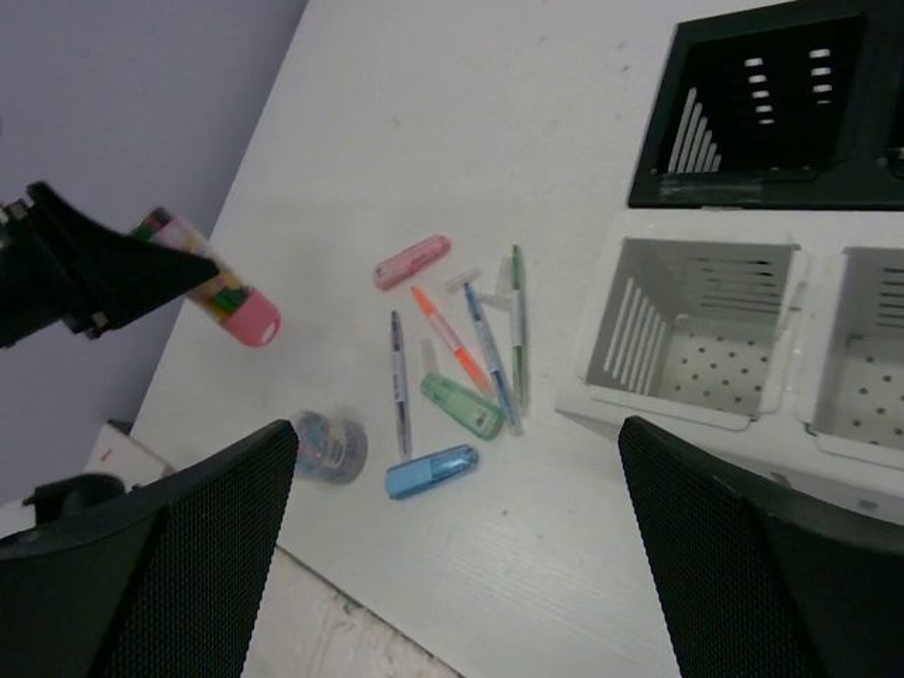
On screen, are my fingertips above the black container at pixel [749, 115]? No.
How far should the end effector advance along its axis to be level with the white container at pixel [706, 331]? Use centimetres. Estimated 14.1 cm.
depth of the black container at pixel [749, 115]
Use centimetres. The black container at pixel [749, 115] sits about 31.8 cm away.
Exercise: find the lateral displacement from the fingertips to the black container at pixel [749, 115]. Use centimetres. About 16.6 cm right.
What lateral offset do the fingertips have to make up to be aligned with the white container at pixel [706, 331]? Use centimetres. Looks like 14.9 cm right.
